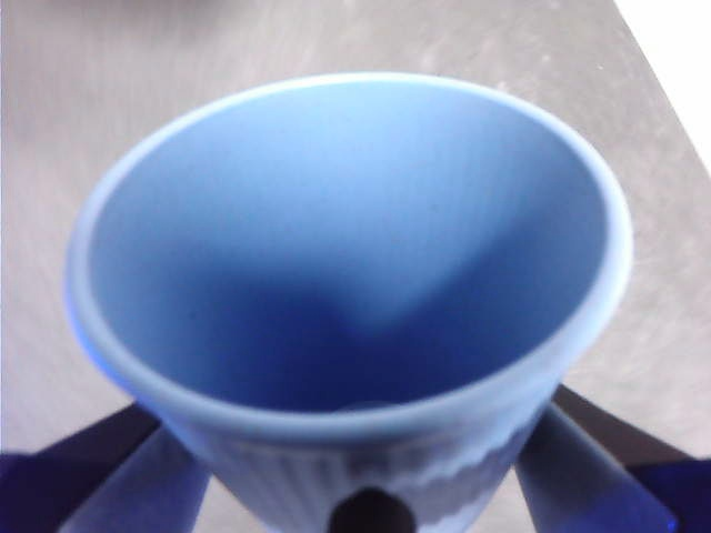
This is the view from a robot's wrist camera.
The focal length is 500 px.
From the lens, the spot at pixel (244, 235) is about 4.3 in away.
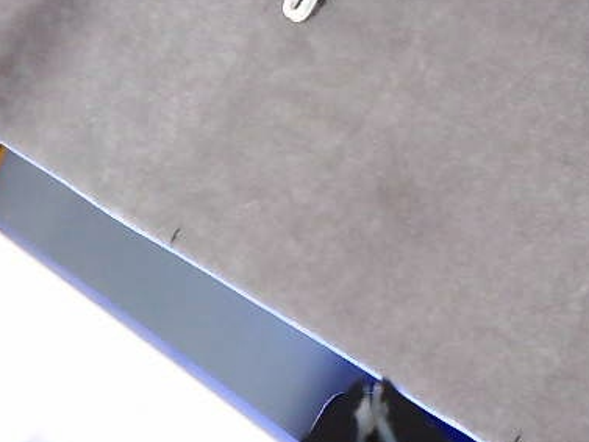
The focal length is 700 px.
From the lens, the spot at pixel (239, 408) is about 14.0 in away.
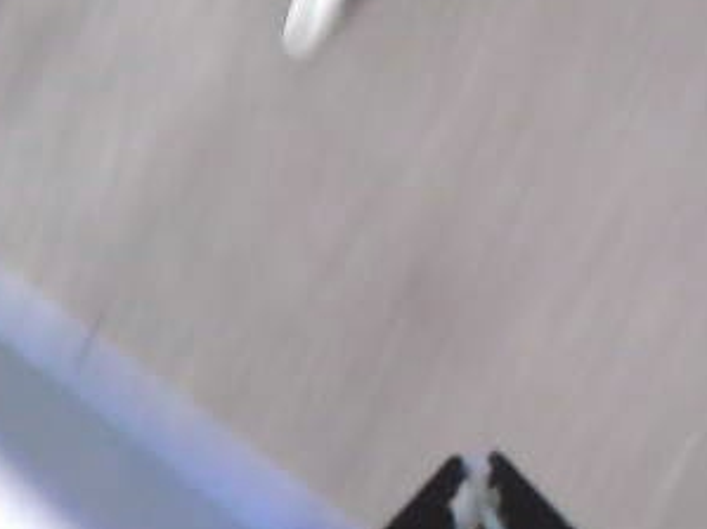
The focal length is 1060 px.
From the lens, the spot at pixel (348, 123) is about 15.9 in away.
